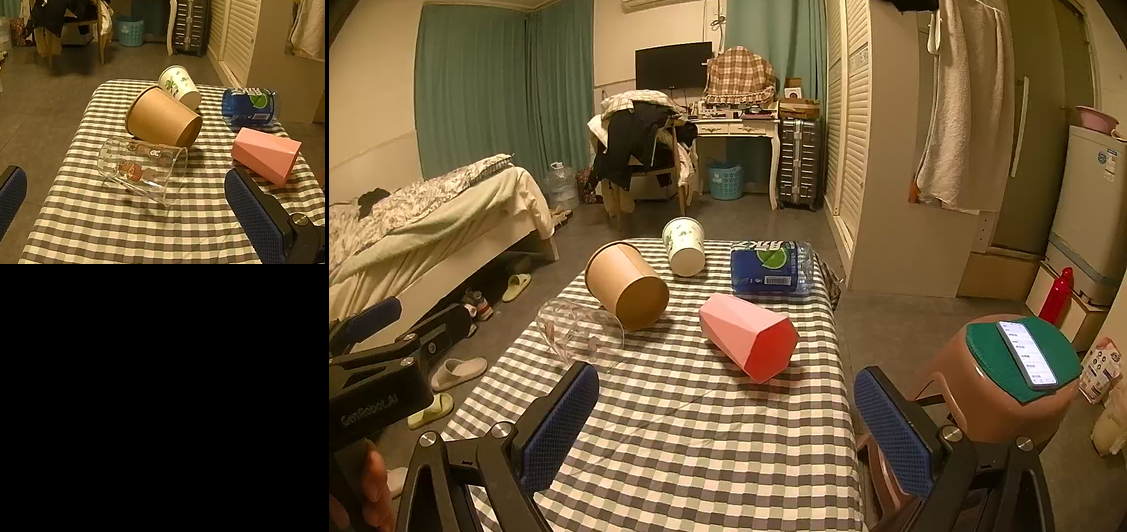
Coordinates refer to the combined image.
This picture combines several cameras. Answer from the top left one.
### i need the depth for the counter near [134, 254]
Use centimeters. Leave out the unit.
22.9

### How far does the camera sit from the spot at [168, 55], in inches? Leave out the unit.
91.7

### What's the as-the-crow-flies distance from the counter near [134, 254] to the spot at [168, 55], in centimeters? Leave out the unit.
228.2

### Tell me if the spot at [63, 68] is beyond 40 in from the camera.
yes

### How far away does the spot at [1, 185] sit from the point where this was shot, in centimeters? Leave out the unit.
8.2

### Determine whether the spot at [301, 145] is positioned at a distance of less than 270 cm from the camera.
yes

